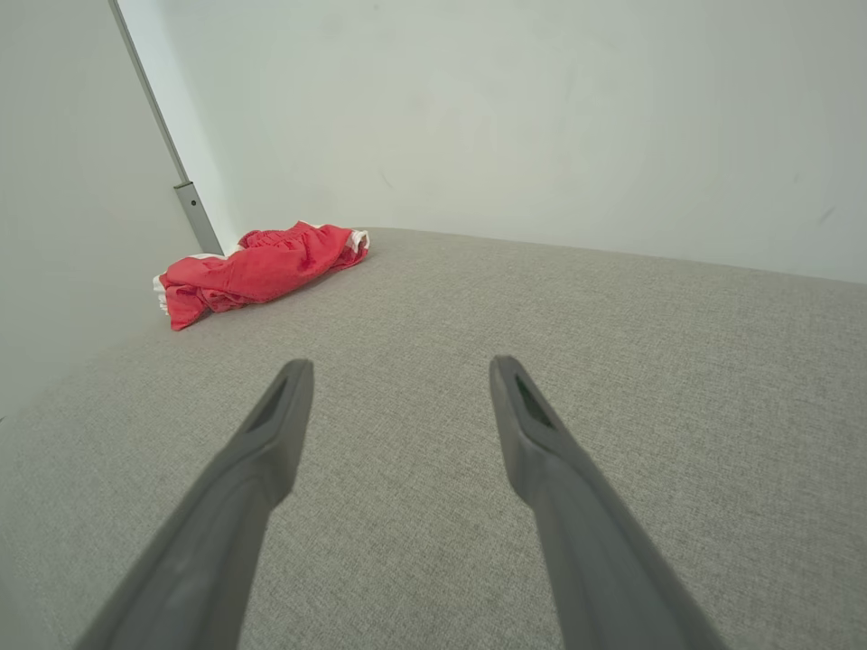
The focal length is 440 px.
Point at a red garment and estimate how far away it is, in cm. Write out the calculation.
Position in the image: (285, 258)
Opposite edges: (166, 303), (352, 230)
Apparent span = √((352 − 166)² + (303 − 230)²) = 200 px
True span ≈ 20.1 cm
Depth = focal length × true span ÷ apparent span = 440 × 20.1 ÷ 200 = 44.2 cm
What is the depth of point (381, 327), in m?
0.345
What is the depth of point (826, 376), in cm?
22.7
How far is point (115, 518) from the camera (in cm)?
26.6
